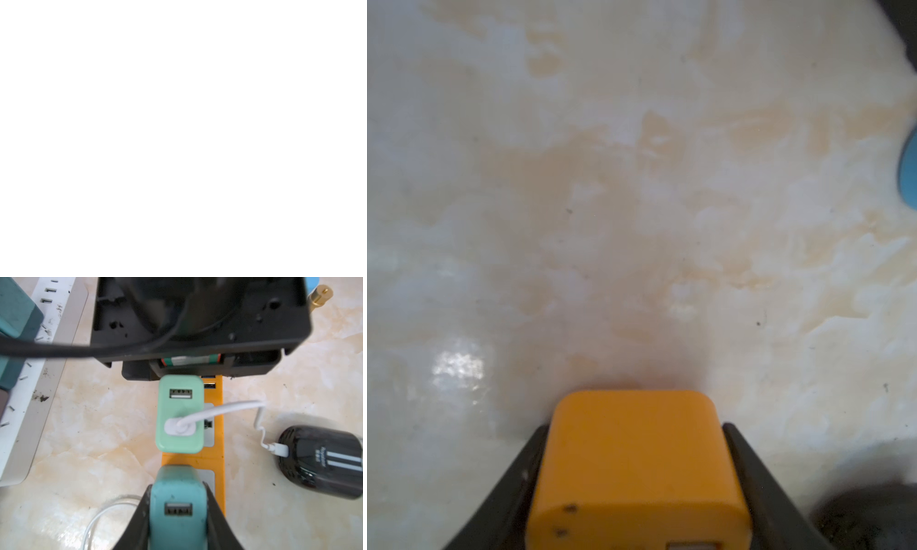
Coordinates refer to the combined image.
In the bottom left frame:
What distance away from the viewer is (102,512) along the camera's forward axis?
13.9cm

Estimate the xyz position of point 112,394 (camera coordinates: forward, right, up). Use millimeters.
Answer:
(165, -76, 20)

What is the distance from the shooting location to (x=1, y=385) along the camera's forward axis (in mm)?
123

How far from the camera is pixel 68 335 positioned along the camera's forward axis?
0.168 meters

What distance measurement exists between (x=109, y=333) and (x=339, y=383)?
10.28 inches

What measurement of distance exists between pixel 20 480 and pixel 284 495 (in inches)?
9.93

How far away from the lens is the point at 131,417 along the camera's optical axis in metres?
0.161

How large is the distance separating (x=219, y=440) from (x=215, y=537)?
0.069 metres

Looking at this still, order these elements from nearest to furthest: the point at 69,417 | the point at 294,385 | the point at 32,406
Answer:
the point at 32,406
the point at 69,417
the point at 294,385

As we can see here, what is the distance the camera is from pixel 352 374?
199 mm

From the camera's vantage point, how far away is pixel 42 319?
14.9 centimetres

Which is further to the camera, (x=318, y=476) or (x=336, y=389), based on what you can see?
(x=336, y=389)

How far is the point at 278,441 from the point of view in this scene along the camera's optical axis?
17.0 cm

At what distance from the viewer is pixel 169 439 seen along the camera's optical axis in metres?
0.085

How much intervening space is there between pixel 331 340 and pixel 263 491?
0.208m

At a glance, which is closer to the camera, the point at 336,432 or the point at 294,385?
the point at 336,432

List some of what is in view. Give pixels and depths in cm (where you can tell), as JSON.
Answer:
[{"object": "dark-teal plastic USB adapter", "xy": [178, 510]}, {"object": "mint-green plastic USB adapter", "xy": [180, 413], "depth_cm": 8.7}, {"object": "marbled beige counter", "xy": [104, 423], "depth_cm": 15.7}, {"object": "black oval electric shaver", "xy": [326, 463], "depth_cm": 13.7}, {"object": "long orange plastic power strip", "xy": [199, 459]}, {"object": "white plastic power strip", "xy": [26, 400], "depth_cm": 13.1}]

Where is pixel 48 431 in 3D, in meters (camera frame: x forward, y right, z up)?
(0.150, -0.136, -0.017)
